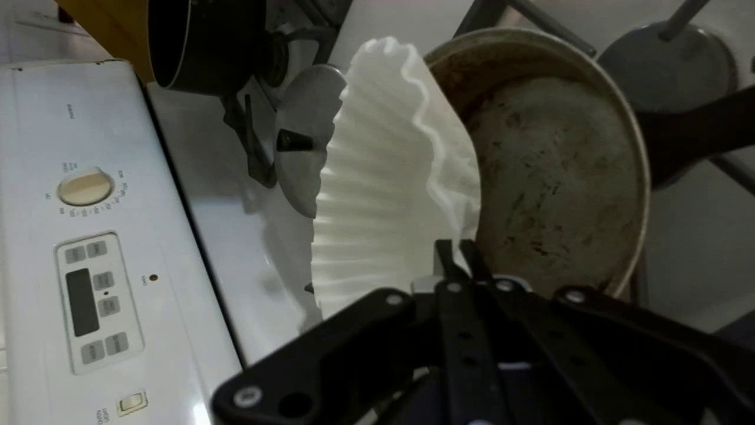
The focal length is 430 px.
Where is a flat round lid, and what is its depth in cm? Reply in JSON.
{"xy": [310, 124], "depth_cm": 44.4}
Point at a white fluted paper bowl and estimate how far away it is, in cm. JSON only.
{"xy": [377, 195], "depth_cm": 21.9}
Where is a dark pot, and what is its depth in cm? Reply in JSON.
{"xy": [213, 47], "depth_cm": 46.3}
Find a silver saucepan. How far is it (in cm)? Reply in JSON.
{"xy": [566, 177], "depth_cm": 23.9}
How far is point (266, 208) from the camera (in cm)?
58.1
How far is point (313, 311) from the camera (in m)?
0.497
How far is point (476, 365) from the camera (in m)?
0.088
